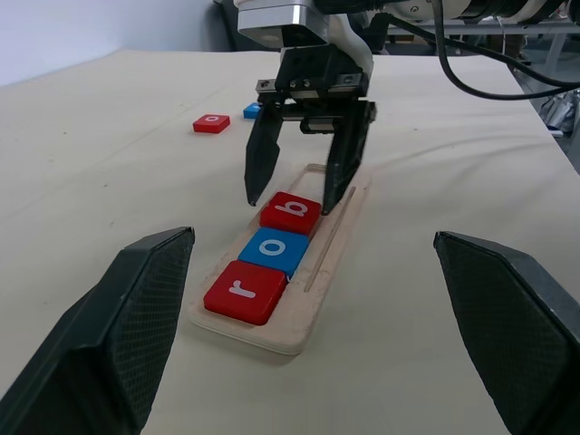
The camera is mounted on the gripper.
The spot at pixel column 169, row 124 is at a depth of 429 mm.
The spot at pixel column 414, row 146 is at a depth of 351 mm.
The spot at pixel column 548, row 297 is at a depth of 64 mm.
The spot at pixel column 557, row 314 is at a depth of 61 mm.
